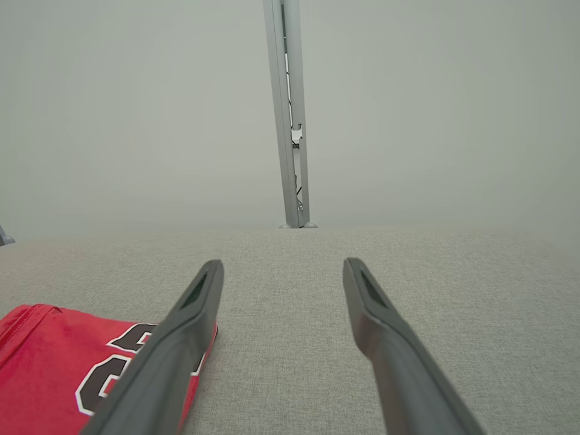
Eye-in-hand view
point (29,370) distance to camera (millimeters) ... 219
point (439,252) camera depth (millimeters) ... 419
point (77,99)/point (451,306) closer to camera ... point (451,306)
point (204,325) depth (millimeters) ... 82
